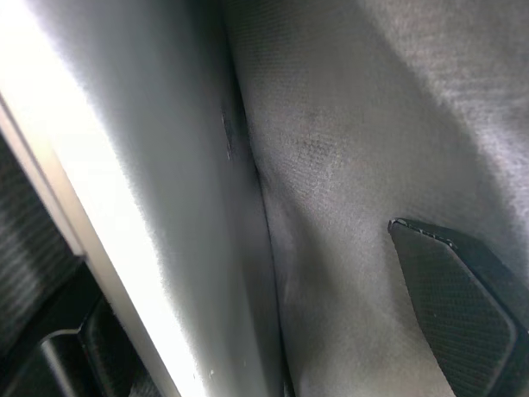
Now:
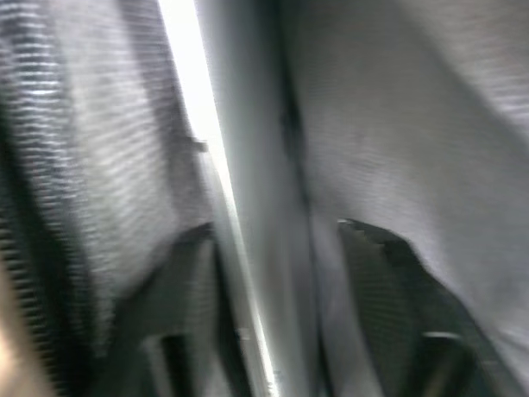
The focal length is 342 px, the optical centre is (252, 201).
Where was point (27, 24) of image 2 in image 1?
out of view
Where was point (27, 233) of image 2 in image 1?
out of view
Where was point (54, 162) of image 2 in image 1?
out of view
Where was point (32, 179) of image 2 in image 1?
out of view
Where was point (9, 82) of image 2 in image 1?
out of view
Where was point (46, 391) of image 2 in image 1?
out of view
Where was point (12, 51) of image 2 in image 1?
out of view
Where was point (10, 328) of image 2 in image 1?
out of view
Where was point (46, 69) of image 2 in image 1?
out of view
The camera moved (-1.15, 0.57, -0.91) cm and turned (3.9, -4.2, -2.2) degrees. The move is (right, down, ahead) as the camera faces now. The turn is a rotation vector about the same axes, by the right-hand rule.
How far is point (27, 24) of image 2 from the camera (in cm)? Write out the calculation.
In image 1: out of view, so can't triangulate
Depth: about 5.6 cm
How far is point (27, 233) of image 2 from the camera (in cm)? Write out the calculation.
In image 1: out of view, so can't triangulate
Depth: about 6.0 cm
